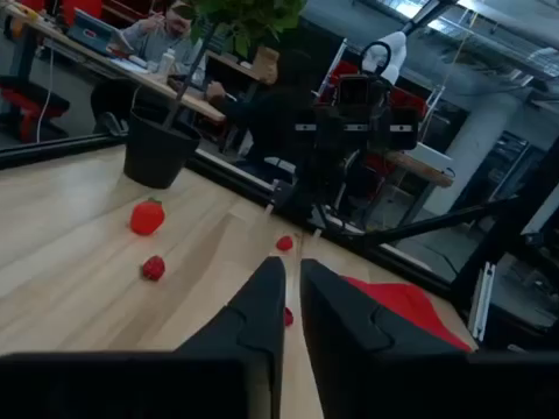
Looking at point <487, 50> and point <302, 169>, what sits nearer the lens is point <302, 169>.
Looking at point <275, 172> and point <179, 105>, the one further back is point <275, 172>.
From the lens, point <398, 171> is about 9.2 feet away.
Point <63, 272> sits 1.1 feet from the camera.
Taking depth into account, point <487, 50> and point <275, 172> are 13.0 feet apart.
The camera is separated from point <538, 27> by 12.1 feet.
